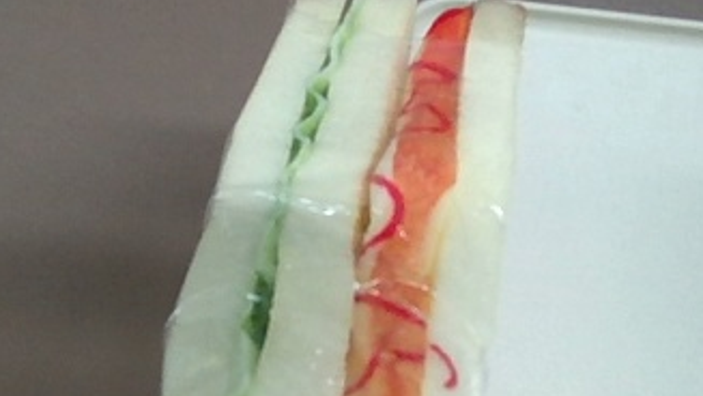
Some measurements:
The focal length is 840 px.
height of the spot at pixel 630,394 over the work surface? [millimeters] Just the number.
0
